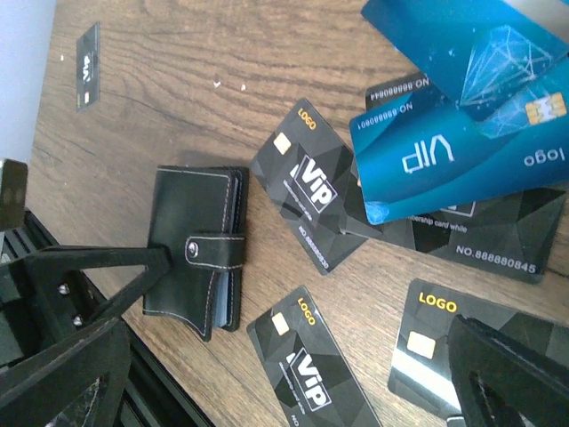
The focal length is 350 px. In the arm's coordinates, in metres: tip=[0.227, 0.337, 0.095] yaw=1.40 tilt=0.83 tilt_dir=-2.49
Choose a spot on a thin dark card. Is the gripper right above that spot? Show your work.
Thin dark card: pixel (87, 44)
Spot straight below the gripper: (397, 301)
Gap right in the image ≈ -0.330 m
Gap up in the image ≈ 0.240 m
Image right, in the arm's axes = (cos(yaw), sin(yaw)) = (cos(1.40), sin(1.40)) = (0.170, 0.985)
Image up, in the arm's axes = (-sin(yaw), cos(yaw)) = (-0.985, 0.170)
Move = gap right × image right + gap up × image up = -0.330 × (0.170, 0.985) + 0.240 × (-0.985, 0.170) = (-0.292, -0.284) m
New position = tip + move = (0.227, 0.337) + (-0.292, -0.284) = (-0.065, 0.053) m
Length of the move = √((-0.292)² + (-0.284)²) = 0.407 m
Lined up (within 0.02 m)? 0.407 ≥ 0.02, so no
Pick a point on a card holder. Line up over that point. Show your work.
Card holder: pixel (200, 202)
Spot straight below the gripper: (397, 301)
Gap right in the image ≈ -0.118 m
Gap up in the image ≈ 0.052 m
Image right, in the arm's axes = (cos(yaw), sin(yaw)) = (cos(1.40), sin(1.40)) = (0.170, 0.985)
Image up, in the arm's axes = (-sin(yaw), cos(yaw)) = (-0.985, 0.170)
Move = gap right × image right + gap up × image up = -0.118 × (0.170, 0.985) + 0.052 × (-0.985, 0.170) = (-0.071, -0.107) m
New position = tip + move = (0.227, 0.337) + (-0.071, -0.107) = (0.156, 0.230) m
Length of the move = √((-0.071)² + (-0.107)²) = 0.128 m
Already lined up (within 0.02 m)? 0.128 ≥ 0.02, so no
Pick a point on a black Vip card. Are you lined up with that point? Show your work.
Black Vip card: pixel (318, 391)
Spot straight below the gripper: (397, 301)
Gap right in the image ≈ -0.044 m
Gap up in the image ≈ -0.052 m
Image right, in the arm's axes = (cos(yaw), sin(yaw)) = (cos(1.40), sin(1.40)) = (0.170, 0.985)
Image up, in the arm's axes = (-sin(yaw), cos(yaw)) = (-0.985, 0.170)
Move = gap right × image right + gap up × image up = -0.044 × (0.170, 0.985) + (-0.052) × (-0.985, 0.170) = (0.044, -0.052) m
New position = tip + move = (0.227, 0.337) + (0.044, -0.052) = (0.271, 0.285) m
Length of the move = √(0.044² + (-0.052)²) = 0.068 m
Lined up (within 0.02 m)? 0.068 ≥ 0.02, so no
